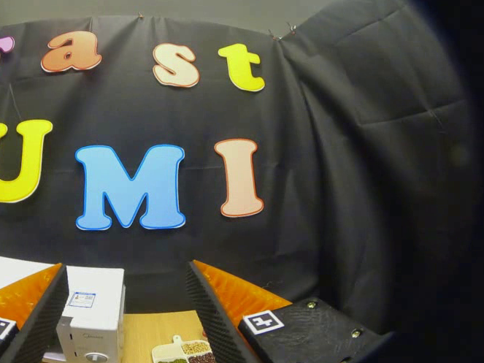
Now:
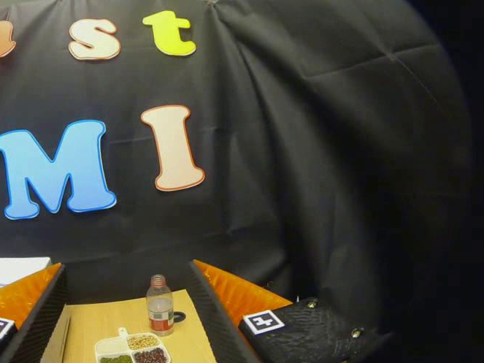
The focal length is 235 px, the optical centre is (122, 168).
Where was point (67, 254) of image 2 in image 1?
[133, 267]
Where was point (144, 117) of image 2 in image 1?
[218, 147]
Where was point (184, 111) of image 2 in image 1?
[252, 146]
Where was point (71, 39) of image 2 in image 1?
[155, 63]
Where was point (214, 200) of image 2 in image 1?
[268, 228]
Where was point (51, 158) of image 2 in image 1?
[131, 176]
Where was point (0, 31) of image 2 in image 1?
[84, 42]
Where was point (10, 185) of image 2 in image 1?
[86, 197]
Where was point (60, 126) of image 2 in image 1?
[143, 147]
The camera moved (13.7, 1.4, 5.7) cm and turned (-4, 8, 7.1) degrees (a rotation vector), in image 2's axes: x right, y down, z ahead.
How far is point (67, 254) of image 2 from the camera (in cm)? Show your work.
Match in image 1: (133, 267)
Lens distortion: too large to triangulate
Depth ≈ 65.3 cm
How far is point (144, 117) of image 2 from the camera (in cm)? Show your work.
Match in image 1: (218, 147)
Lens distortion: too large to triangulate
Depth ≈ 72.8 cm
